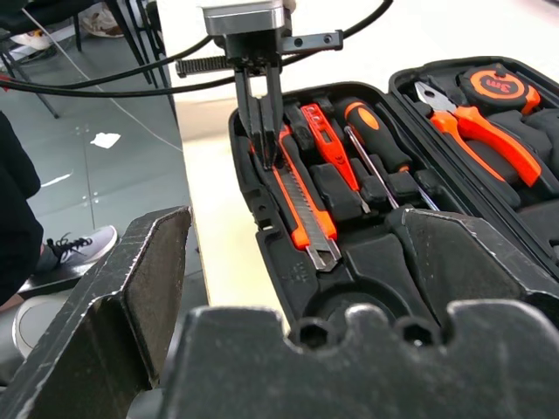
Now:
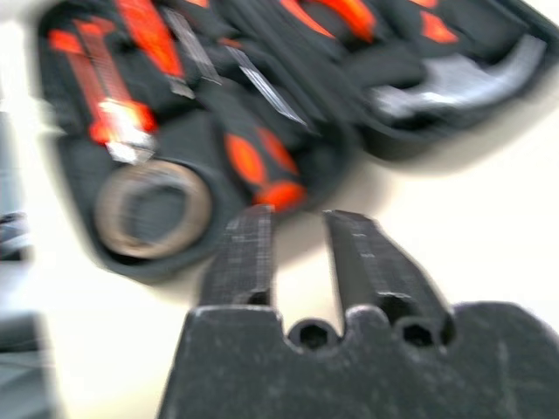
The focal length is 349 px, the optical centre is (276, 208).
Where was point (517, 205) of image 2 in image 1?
out of view
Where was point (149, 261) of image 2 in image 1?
hidden
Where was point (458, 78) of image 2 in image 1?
out of view
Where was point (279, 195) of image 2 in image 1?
hidden
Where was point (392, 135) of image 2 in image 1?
out of view
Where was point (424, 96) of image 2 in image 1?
out of view
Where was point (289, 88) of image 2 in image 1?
hidden
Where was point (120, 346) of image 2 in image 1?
out of view
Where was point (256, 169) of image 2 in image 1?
hidden
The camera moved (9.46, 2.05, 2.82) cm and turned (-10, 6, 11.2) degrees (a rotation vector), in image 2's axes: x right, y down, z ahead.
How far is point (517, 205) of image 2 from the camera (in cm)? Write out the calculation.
Same point in image 1: out of view, so can't triangulate
Depth ≈ 17.3 cm
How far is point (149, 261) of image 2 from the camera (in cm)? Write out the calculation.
Same point in image 1: hidden, so can't triangulate
Depth ≈ 15.4 cm
